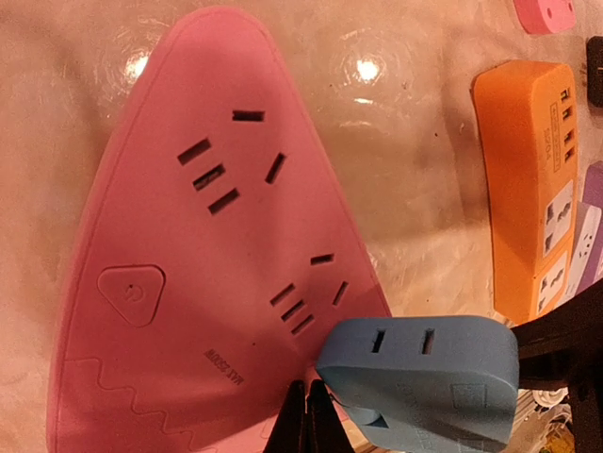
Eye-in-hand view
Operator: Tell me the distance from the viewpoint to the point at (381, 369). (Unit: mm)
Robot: 75 millimetres
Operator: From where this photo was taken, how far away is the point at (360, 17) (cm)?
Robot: 10.1 centimetres
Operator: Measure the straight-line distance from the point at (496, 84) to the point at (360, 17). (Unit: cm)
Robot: 6.5 centimetres
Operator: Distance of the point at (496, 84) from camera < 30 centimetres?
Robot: yes
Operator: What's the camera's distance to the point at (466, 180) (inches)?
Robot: 5.7 inches
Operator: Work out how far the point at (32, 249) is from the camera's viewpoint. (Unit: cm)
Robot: 8.4 centimetres
